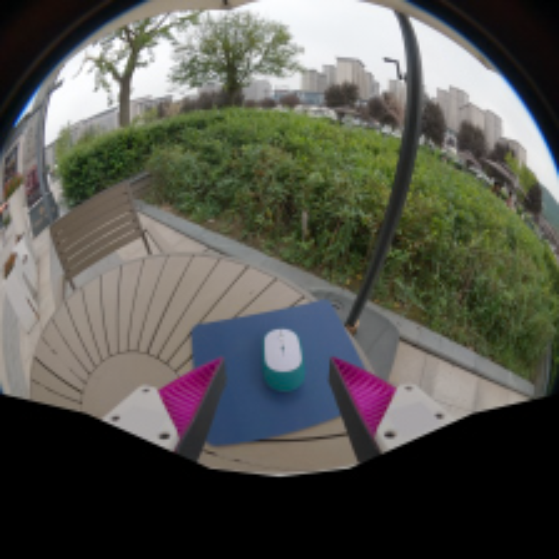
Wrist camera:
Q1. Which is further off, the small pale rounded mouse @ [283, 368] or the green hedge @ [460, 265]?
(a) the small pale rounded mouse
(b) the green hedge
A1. (b) the green hedge

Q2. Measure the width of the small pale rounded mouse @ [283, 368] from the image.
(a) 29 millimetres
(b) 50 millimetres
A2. (b) 50 millimetres

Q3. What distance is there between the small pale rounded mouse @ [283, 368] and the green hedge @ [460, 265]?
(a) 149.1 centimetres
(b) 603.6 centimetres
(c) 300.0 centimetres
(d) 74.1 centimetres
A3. (a) 149.1 centimetres

